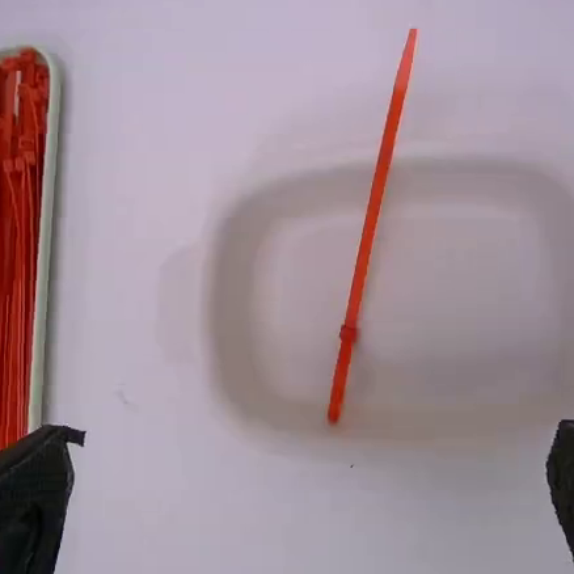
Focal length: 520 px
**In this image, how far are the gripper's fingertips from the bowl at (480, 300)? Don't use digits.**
nineteen centimetres

